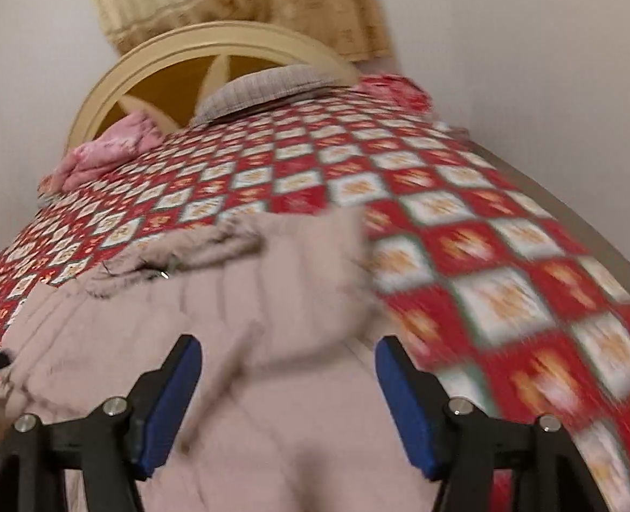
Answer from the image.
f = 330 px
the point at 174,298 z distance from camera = 0.338 metres
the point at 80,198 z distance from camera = 1.025 metres
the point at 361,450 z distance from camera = 0.174 metres
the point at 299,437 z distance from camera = 0.189 metres
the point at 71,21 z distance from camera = 1.127 metres
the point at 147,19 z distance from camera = 1.261 metres
